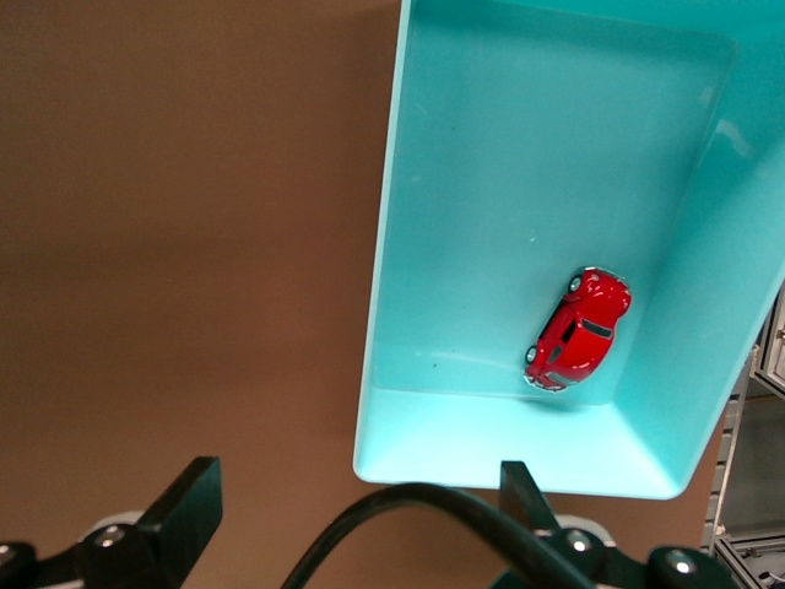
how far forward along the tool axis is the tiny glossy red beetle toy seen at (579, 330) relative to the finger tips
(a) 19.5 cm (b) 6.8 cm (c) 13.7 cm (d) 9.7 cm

a

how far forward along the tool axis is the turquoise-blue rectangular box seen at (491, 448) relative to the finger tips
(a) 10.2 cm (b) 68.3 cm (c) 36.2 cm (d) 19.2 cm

d

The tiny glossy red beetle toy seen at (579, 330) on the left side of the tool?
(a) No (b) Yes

a

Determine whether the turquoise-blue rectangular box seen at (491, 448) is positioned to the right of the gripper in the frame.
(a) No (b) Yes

b

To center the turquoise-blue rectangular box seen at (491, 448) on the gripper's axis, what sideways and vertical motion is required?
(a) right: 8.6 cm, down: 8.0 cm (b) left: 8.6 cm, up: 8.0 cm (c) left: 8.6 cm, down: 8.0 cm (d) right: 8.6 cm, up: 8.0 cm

a

